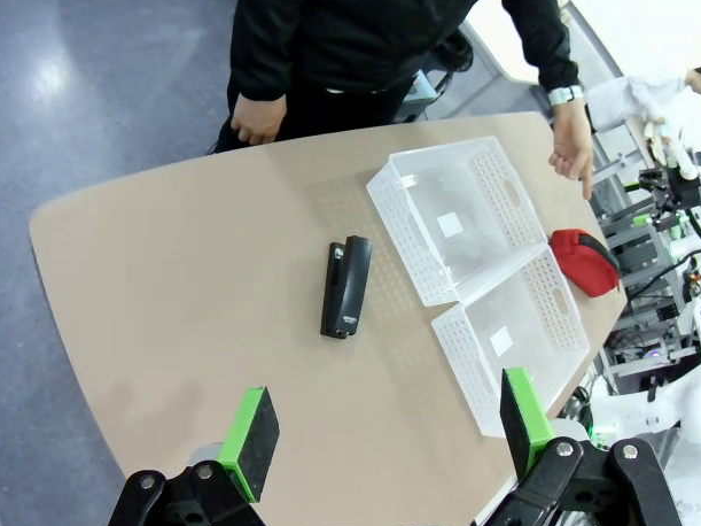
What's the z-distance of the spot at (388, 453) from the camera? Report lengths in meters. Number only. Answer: 0.471
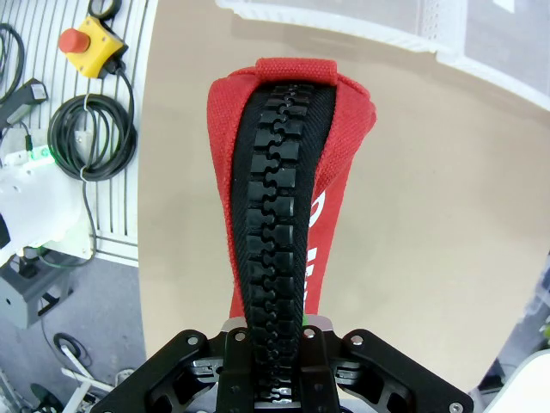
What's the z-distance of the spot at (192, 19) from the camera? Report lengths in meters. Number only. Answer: 0.283
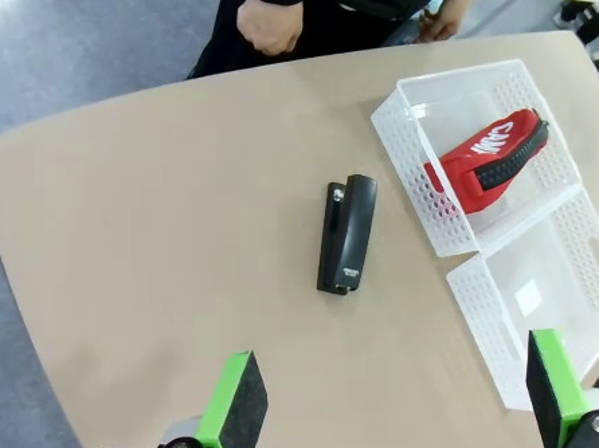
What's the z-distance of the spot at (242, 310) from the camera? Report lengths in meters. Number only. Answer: 0.440
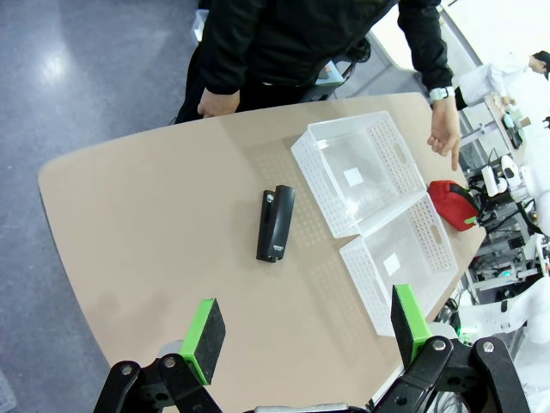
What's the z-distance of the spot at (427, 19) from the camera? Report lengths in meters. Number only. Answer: 0.526
